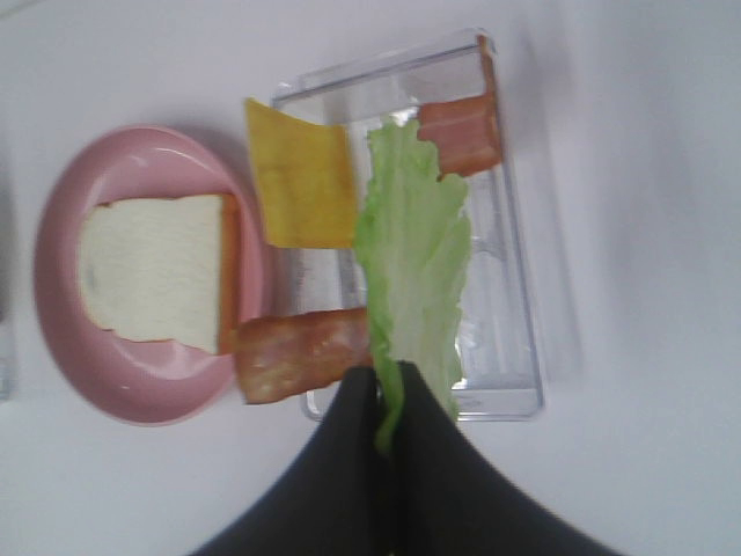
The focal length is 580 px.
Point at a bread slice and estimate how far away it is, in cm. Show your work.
Location: (155, 257)
Endpoints: (158, 199), (158, 339)
Size in pixels = 339 - 199 = 140 px
Real size: about 9.6 cm
Depth = focal length * real size / size in pixels = 580 * 9.6 / 140 = 39.8 cm
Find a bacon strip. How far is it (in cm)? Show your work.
Location: (286, 356)
Endpoints: (297, 315), (306, 390)
Size in pixels = sqrt((306 - 297)^2 + (390 - 315)^2) = 76 px
Real size: about 4.1 cm
Depth = focal length * real size / size in pixels = 580 * 4.1 / 76 = 31.3 cm
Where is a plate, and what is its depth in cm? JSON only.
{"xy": [145, 382], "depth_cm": 41.6}
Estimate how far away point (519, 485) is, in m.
0.323
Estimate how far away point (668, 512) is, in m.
0.293
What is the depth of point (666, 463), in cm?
29.4
